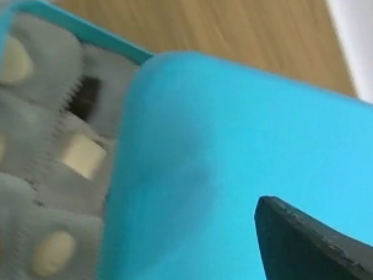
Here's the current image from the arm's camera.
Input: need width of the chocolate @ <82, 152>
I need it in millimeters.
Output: approx. 31 millimeters
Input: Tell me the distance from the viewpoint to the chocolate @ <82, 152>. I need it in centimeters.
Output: approx. 34.4 centimeters
